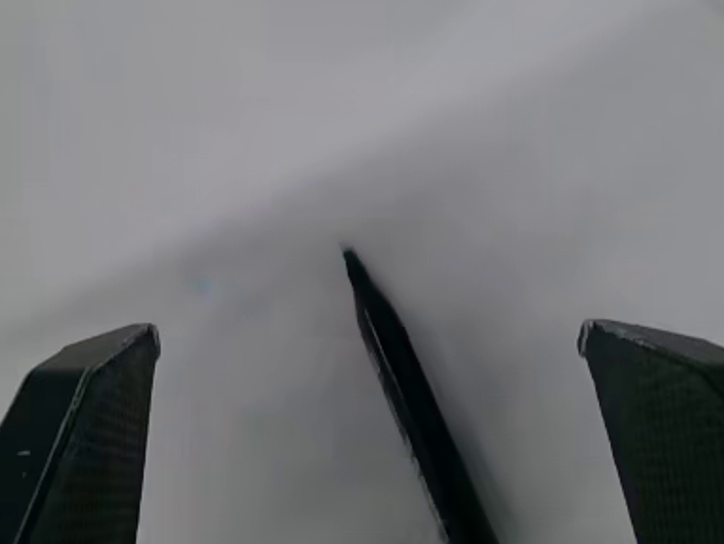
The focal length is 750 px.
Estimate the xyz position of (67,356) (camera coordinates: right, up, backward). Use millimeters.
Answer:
(-33, -9, -80)

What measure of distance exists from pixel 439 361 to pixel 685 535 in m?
0.103

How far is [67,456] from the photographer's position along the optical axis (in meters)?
0.063

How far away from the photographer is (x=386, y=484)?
0.531 ft

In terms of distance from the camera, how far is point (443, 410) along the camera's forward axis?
0.575ft

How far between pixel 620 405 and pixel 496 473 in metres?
0.074

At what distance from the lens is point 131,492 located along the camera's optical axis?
3.27 inches

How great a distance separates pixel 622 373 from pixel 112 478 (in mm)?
63

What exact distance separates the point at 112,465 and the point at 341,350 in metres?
0.108

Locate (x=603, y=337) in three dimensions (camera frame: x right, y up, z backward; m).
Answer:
(0.032, -0.009, -0.103)

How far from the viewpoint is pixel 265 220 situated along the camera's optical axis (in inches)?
7.88

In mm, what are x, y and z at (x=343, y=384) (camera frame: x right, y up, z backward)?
(-5, -27, -176)

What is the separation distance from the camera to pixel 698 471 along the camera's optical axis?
79 millimetres

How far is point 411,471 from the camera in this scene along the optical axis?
16.4 cm

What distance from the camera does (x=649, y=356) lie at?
9.0 centimetres

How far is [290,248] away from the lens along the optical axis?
0.644ft
